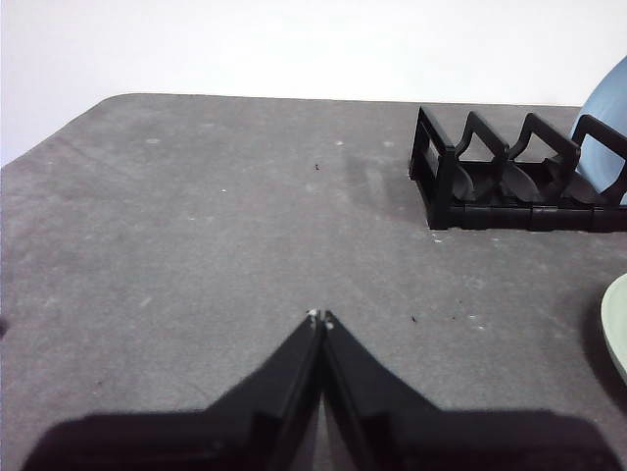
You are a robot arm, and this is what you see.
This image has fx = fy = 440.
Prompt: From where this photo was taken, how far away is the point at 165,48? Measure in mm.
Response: Maybe 701 mm.

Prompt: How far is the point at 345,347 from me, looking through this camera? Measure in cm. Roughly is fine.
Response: Estimated at 11 cm.

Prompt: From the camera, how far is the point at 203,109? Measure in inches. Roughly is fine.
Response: The camera is 27 in from the point at 203,109.

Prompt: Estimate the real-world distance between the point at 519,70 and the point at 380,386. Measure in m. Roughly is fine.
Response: Approximately 0.77 m.

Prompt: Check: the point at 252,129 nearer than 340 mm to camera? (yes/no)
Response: No

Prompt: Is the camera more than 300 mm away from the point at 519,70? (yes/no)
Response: Yes

